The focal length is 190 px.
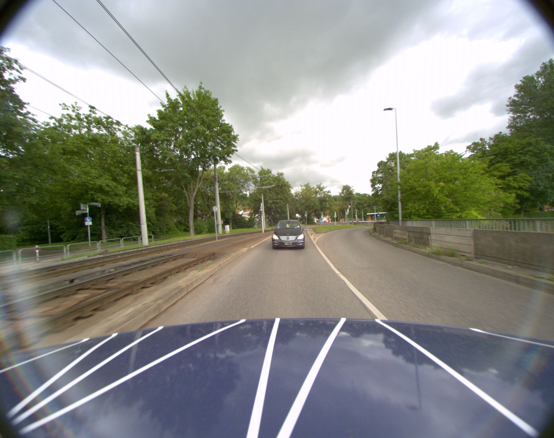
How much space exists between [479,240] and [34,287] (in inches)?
517

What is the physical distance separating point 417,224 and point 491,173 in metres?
36.6

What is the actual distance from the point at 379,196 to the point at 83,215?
3462cm

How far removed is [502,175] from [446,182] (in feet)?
132

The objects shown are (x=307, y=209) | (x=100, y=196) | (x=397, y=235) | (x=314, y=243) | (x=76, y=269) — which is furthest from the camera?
(x=307, y=209)

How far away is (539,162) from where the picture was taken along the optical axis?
34679mm

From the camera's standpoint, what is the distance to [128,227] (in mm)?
21736

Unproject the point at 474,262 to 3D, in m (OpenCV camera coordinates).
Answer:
(5.91, 1.24, 5.85)

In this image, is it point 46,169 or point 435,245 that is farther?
point 46,169

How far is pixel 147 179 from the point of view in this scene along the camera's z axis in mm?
23010

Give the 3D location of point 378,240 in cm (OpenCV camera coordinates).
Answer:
(745, 140, 1449)

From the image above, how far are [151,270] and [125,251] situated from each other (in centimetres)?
831

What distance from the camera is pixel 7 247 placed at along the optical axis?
34.6 ft

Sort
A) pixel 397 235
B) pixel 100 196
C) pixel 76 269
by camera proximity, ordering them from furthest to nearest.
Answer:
pixel 100 196 → pixel 397 235 → pixel 76 269

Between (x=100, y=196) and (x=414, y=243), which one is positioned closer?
(x=414, y=243)

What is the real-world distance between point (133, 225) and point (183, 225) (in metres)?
12.1

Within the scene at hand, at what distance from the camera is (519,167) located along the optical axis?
40.6 metres

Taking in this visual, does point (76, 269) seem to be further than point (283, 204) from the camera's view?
No

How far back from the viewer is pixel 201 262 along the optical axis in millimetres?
7642

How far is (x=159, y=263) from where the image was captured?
8273mm

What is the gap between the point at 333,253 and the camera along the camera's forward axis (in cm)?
1004

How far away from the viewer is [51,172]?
1315cm

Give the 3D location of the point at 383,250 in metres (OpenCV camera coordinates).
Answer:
(5.84, 1.60, 10.79)
